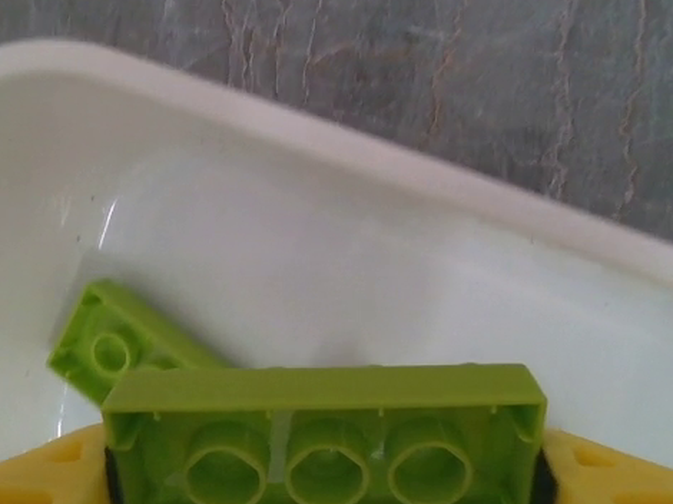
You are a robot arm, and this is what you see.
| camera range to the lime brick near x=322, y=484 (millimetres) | 87 |
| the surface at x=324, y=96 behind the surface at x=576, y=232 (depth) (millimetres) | 74 |
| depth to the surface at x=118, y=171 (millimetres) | 153 |
